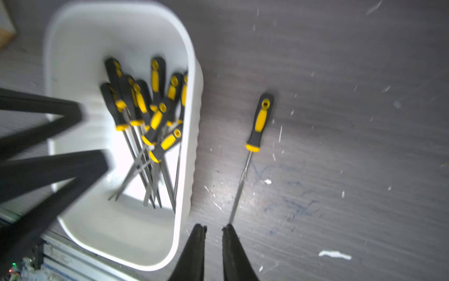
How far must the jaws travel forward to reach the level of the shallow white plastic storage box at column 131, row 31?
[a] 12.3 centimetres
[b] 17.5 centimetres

a

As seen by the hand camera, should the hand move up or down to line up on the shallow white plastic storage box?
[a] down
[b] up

b

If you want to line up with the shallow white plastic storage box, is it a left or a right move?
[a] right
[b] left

b

